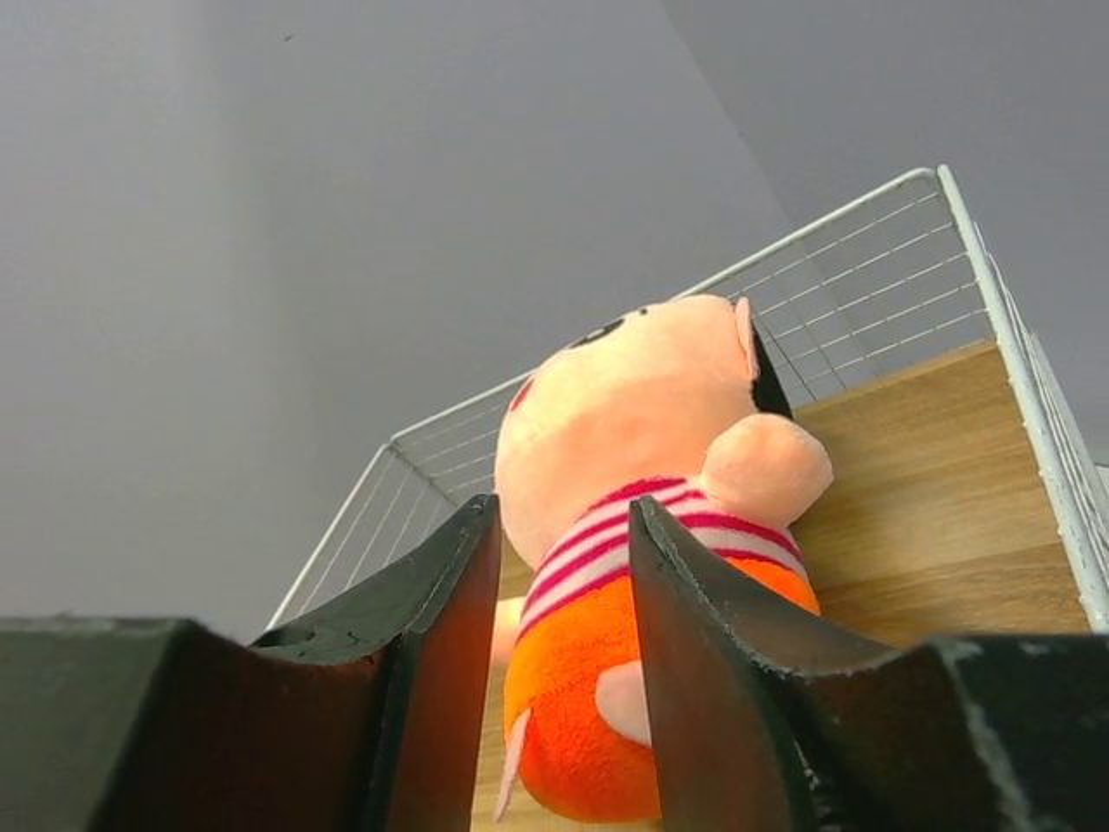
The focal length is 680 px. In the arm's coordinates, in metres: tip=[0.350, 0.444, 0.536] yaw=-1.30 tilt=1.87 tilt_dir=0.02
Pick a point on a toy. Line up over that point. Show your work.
Toy: at (586, 664)
Going straight down, the gripper lands at: (781, 742)
Gap right in the image ≈ -0.018 m
Gap up in the image ≈ -0.009 m, ignoring height (the point only appears above the landing spot because of the viewpoint)
Image right, in the arm's axes = (cos(yaw), sin(yaw)) = (cos(-1.30), sin(-1.30)) = (0.267, -0.964)
Image up, in the arm's axes = (-sin(yaw), cos(yaw)) = (0.964, 0.267)
Move = gap right · image right + gap up · image up = -0.018 · (0.267, -0.964) + (-0.009) · (0.964, 0.267) = (-0.013, 0.015) m
Goal = tip + move = (0.350, 0.444) + (-0.013, 0.015) = (0.337, 0.459) m
Distance to move = √((-0.013)² + 0.015²) = 0.01985 m
Lined up before the move (within 0.02 m)? 0.01985 < 0.02, so yes
